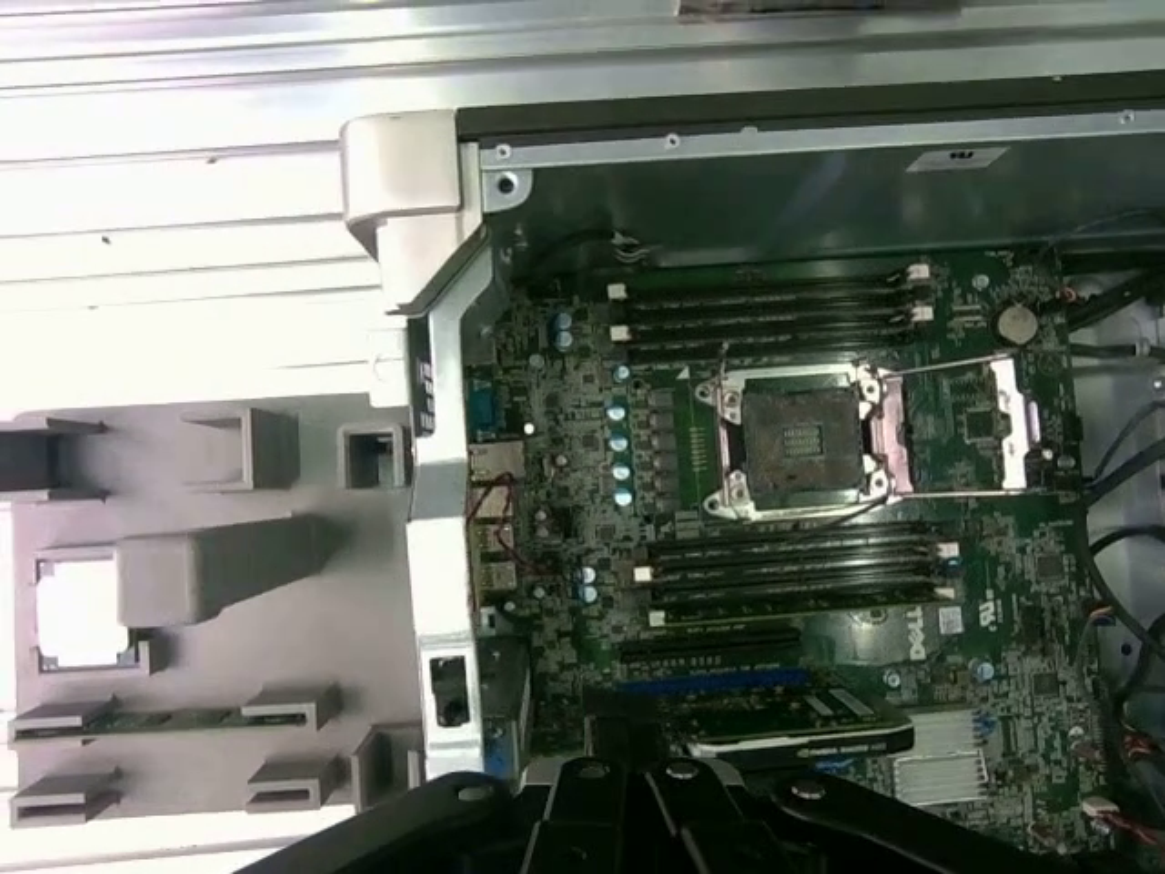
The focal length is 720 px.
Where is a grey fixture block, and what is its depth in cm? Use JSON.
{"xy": [179, 578], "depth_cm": 22.7}
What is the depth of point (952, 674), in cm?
35.7
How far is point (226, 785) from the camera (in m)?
0.360
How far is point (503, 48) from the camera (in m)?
0.386
